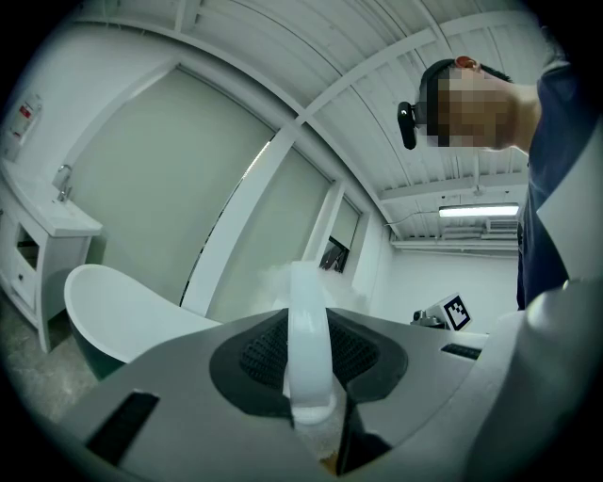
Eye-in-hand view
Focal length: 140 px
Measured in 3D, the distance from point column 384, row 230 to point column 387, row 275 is 97 cm.
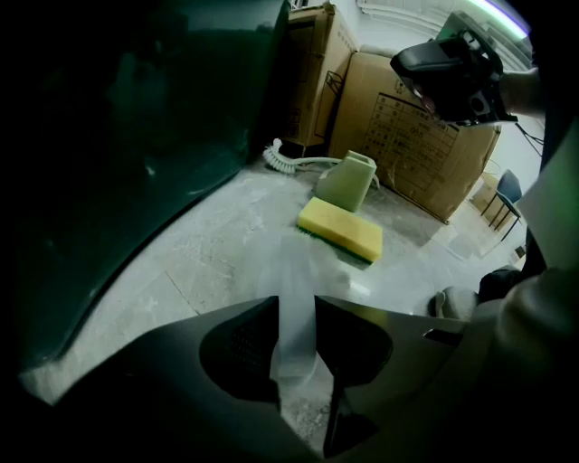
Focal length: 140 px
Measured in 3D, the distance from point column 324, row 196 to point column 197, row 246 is 27 cm.
